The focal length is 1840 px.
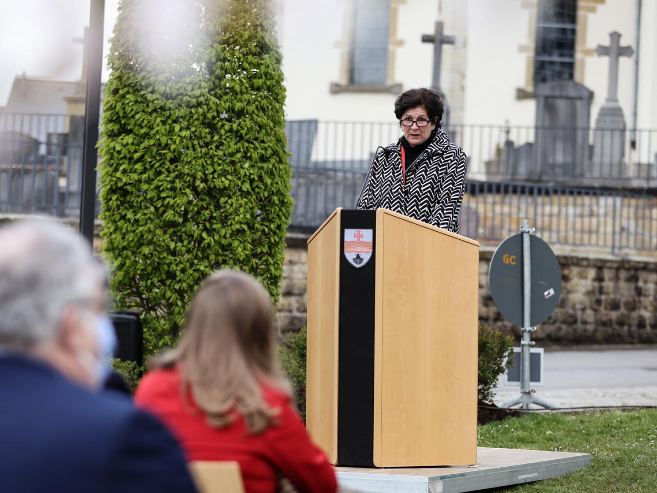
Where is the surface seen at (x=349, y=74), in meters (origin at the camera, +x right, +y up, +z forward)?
(0.48, 3.99, 42.84)

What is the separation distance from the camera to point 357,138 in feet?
128

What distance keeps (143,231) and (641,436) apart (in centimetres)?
452

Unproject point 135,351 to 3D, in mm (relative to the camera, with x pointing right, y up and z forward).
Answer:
(-1517, -822, 14500)

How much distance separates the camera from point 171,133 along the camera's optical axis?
51.1 ft

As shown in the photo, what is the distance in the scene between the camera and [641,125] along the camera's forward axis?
4159 cm

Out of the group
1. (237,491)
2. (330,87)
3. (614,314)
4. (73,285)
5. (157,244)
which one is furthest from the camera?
(330,87)

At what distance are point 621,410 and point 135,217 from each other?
4870mm

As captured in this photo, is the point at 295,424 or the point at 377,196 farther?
the point at 377,196

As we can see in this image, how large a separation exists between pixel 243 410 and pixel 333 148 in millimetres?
33871

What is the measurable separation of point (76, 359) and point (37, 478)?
40cm

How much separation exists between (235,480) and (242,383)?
0.90ft

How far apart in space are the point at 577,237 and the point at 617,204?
7.81ft

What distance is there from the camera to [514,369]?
56.9 ft

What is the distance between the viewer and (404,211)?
33.1 ft

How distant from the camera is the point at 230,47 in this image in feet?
51.9

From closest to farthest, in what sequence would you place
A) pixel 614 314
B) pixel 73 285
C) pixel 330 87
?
pixel 73 285
pixel 614 314
pixel 330 87

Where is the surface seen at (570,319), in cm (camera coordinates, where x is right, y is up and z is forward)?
(405, -122, 3089)

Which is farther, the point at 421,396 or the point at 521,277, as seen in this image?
the point at 521,277

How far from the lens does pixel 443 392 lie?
907 centimetres

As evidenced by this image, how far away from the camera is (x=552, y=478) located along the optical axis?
1061cm

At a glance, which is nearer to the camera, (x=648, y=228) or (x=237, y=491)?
(x=237, y=491)

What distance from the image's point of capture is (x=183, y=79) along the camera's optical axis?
51.3 ft
